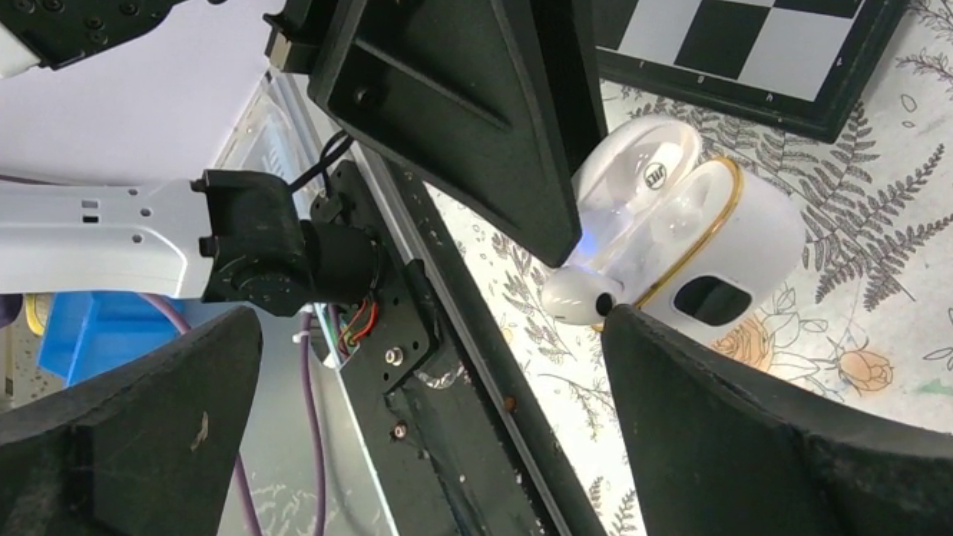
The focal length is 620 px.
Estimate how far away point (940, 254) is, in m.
0.24
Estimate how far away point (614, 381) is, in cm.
14.0
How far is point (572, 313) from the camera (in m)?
0.15
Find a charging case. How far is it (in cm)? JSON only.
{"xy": [688, 251], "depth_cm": 14.4}
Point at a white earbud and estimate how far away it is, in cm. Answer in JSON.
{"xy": [582, 294], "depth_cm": 15.3}
